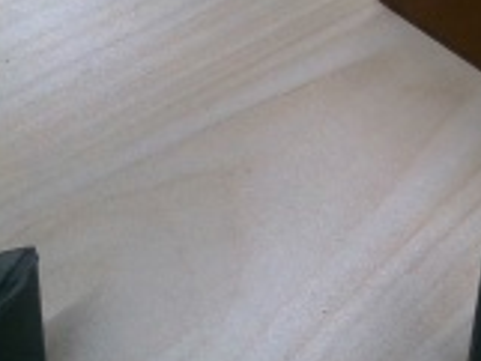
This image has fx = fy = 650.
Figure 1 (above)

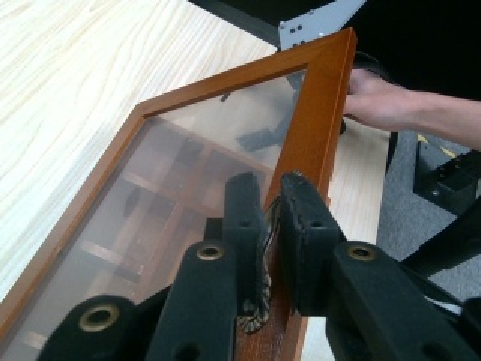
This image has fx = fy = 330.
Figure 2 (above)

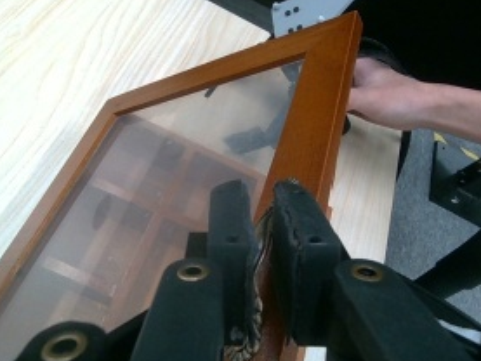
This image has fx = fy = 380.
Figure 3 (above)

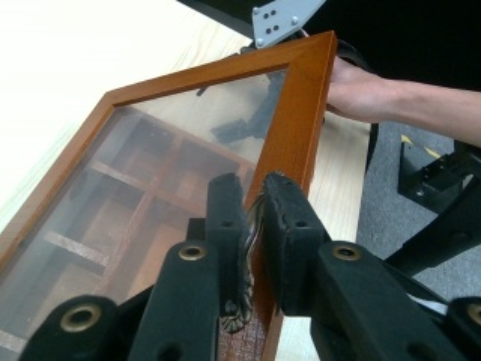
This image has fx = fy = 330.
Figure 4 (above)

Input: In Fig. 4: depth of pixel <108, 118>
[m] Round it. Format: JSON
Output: {"answer_m": 0.29}
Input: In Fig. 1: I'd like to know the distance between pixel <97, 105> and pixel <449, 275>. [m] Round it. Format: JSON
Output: {"answer_m": 0.08}
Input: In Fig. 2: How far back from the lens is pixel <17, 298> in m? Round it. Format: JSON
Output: {"answer_m": 0.21}
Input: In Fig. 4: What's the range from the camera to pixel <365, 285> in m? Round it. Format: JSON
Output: {"answer_m": 0.06}
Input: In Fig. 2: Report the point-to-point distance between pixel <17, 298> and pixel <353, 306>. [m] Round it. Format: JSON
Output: {"answer_m": 0.23}
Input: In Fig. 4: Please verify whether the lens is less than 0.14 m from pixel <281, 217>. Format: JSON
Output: {"answer": true}
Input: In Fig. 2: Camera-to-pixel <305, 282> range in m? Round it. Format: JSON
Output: {"answer_m": 0.08}
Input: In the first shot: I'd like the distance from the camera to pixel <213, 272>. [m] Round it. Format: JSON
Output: {"answer_m": 0.12}
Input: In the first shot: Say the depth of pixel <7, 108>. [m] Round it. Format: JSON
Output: {"answer_m": 0.14}
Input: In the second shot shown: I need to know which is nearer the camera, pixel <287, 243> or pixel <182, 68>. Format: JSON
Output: {"answer": "pixel <287, 243>"}
